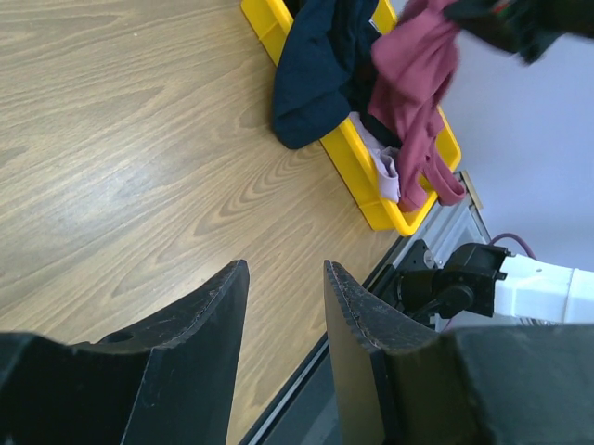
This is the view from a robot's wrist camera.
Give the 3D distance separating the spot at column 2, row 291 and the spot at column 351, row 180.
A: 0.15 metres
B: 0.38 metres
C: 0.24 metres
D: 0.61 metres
B
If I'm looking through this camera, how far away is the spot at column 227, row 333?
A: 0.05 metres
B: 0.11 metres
B
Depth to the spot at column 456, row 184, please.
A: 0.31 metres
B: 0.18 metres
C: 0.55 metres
C
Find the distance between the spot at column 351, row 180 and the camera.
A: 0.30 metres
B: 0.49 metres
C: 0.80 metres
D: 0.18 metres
B
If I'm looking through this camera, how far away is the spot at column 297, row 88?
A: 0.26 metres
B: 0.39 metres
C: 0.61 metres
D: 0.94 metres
B
